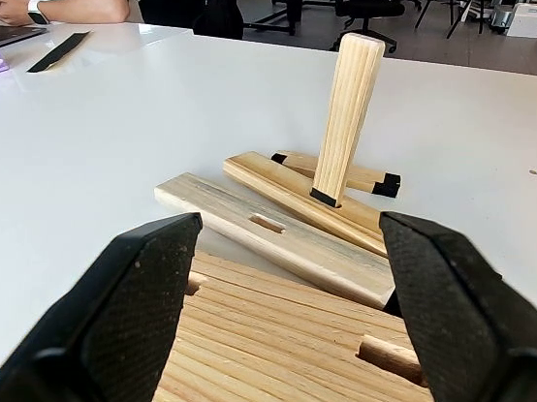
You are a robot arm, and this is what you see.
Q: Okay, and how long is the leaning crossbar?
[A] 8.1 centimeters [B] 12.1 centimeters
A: B
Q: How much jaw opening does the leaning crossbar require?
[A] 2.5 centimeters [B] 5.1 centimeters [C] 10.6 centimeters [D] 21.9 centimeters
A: A
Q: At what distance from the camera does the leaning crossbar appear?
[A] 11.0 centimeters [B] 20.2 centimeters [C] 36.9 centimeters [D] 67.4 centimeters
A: B
